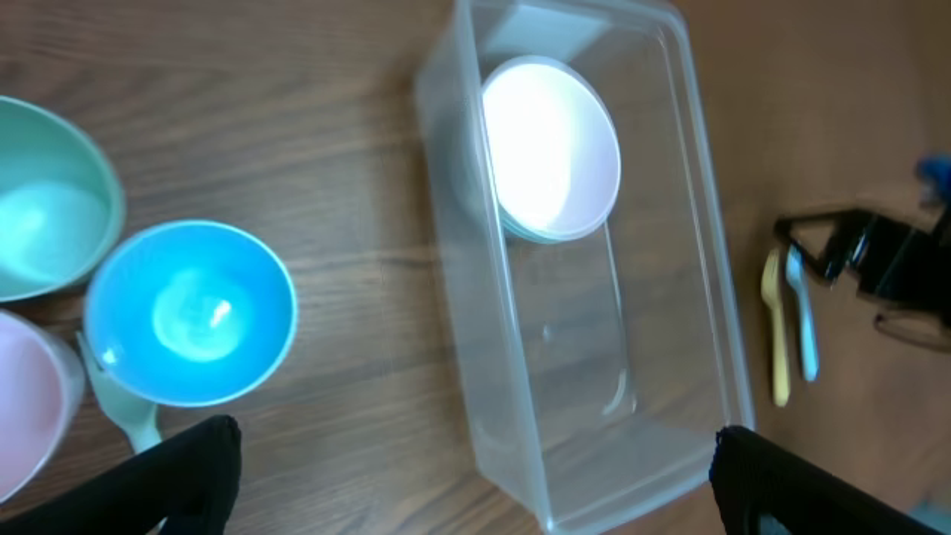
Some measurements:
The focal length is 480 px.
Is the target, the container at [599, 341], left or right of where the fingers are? right
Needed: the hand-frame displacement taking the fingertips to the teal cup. 21 cm to the left, 0 cm up, 17 cm forward
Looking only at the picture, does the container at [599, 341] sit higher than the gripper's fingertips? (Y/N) Y
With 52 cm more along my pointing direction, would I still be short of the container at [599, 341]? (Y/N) N
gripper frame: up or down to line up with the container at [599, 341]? down
